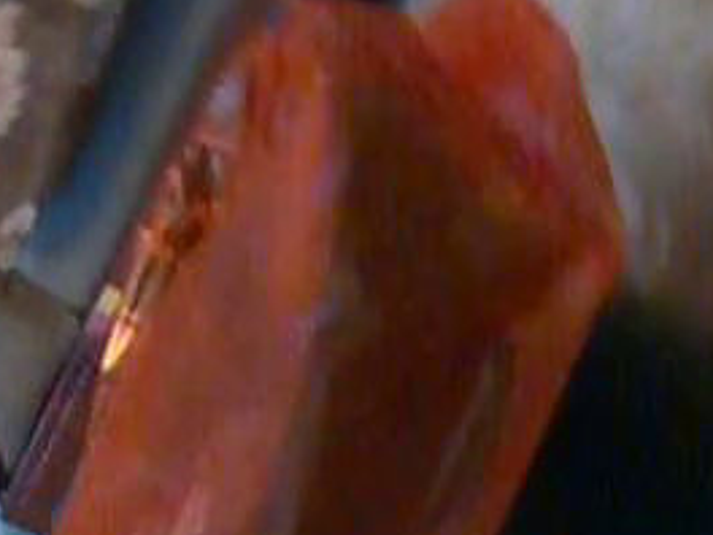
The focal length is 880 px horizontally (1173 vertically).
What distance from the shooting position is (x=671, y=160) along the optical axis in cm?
53.9

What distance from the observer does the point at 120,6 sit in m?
0.72

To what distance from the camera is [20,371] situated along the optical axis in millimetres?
958

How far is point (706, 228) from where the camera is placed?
500 millimetres

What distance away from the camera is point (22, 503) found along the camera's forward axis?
104.7cm

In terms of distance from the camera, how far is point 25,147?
0.75 meters
